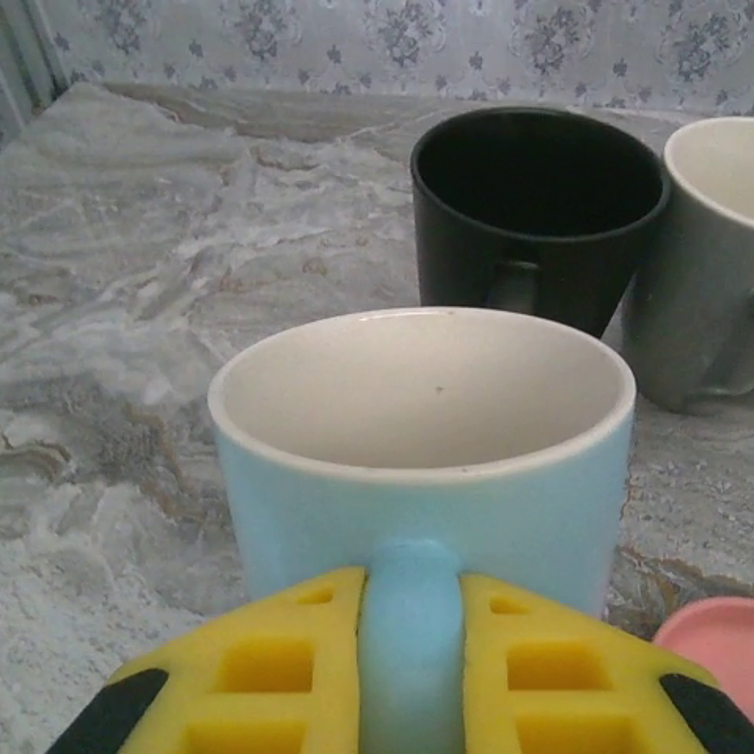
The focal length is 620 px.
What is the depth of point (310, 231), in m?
0.357
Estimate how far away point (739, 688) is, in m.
0.188
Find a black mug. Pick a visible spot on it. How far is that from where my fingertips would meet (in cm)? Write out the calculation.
Where the fingertips would meet: pixel (412, 610), depth ≈ 9.3 cm
Black mug: pixel (541, 203), depth ≈ 25.1 cm
Forward = object depth − fingertip depth = 25.1 − 9.3 = 15.8 cm
Right of the fingertips ≈ 5.5 cm
Down from the fingertips ≈ -10.6 cm
Straight-line distance = √(forward² + right² + down²) = √(15.8² + 5.5² + (-10.6)²) = 19.8 cm
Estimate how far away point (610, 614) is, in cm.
20.7
